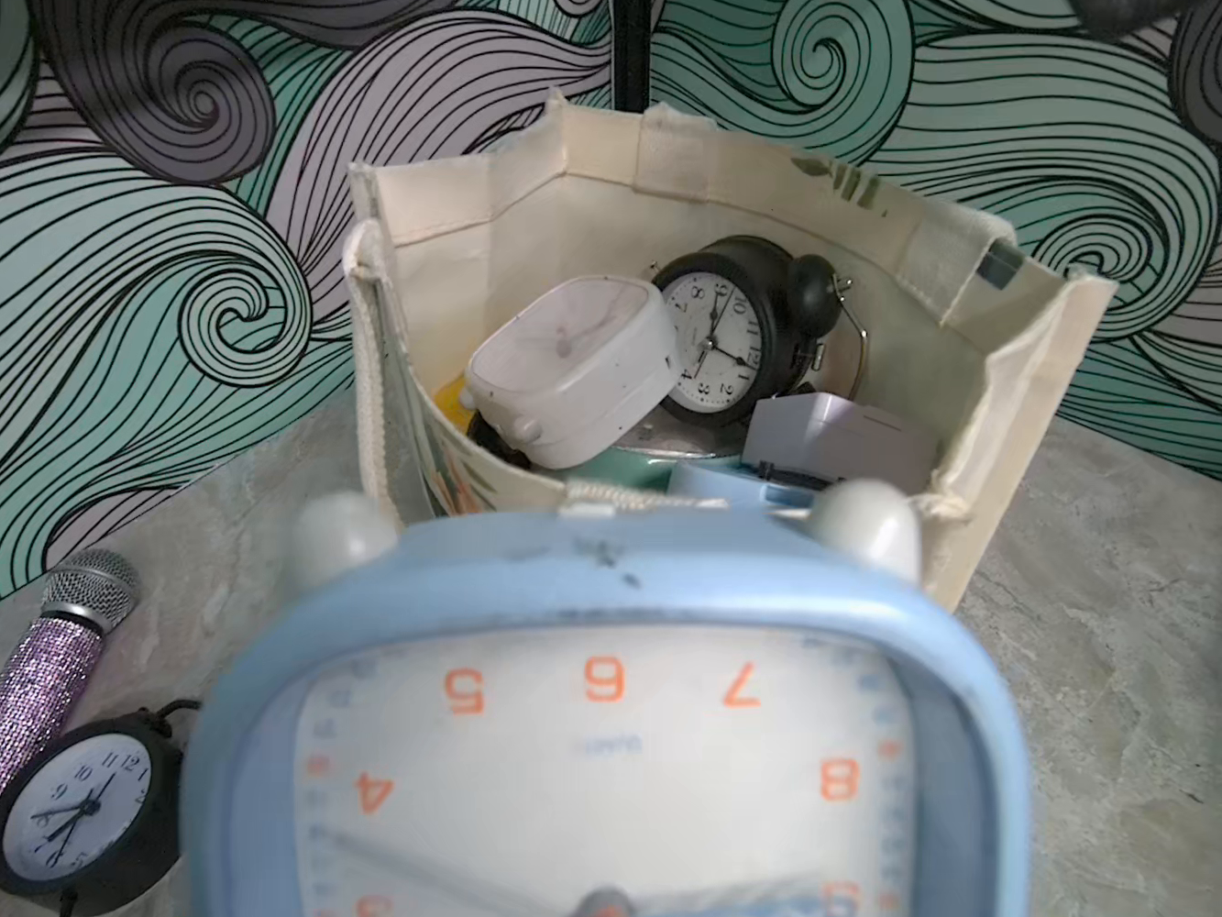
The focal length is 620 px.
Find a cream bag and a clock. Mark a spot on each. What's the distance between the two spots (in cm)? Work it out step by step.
Cream bag: at (1000, 399), depth ~ 18.4 cm
Clock: at (611, 807), depth ~ 6.3 cm
Offset in the image plane ~ 13.4 cm
Depth offset = 18.4 - 6.3 = 12.1 cm
Straight-line distance = sqrt(offset in the image plane**2 + depth offset**2) = sqrt(13.4**2 + 12.1**2) = 18.1 cm
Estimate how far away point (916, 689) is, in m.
0.06
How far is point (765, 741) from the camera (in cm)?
6.4
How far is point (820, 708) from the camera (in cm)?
6.4
